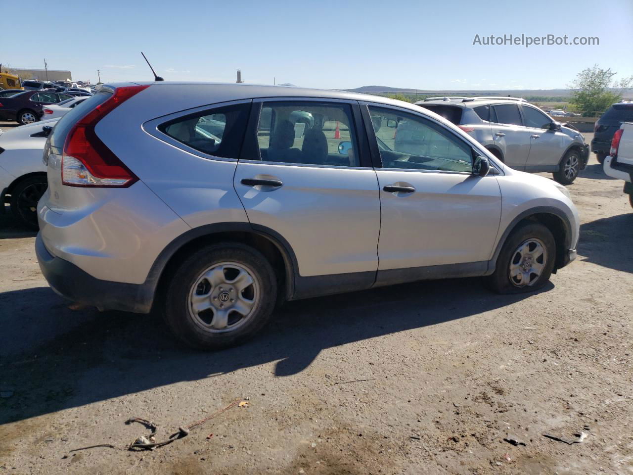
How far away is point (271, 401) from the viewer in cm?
327

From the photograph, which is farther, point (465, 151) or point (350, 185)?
point (465, 151)

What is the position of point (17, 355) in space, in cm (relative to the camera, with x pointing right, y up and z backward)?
(-206, -81, -366)

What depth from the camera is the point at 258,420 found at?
3068 millimetres

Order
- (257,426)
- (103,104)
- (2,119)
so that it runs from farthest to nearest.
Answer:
1. (2,119)
2. (103,104)
3. (257,426)

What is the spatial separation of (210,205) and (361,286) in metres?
1.46

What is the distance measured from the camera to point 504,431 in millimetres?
3062

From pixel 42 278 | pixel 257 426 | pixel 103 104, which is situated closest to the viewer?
pixel 257 426

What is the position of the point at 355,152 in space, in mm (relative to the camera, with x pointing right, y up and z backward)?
(306, 669, -4195)

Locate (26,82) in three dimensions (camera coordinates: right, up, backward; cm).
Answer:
(-2082, 1111, -3822)

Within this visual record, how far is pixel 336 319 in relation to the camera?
4.52 m

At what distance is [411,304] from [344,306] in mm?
632

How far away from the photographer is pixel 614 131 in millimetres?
14578

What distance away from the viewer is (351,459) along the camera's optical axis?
9.05 ft

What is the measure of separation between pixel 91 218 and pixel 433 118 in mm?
2913

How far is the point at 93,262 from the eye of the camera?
11.2ft

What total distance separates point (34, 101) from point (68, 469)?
85.3 ft

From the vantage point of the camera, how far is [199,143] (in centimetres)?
368

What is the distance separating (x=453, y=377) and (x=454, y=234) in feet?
4.57

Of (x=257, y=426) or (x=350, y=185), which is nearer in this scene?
(x=257, y=426)

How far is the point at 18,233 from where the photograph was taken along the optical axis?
7.01 meters

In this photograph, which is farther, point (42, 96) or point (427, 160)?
point (42, 96)

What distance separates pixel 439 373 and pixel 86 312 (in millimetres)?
2864
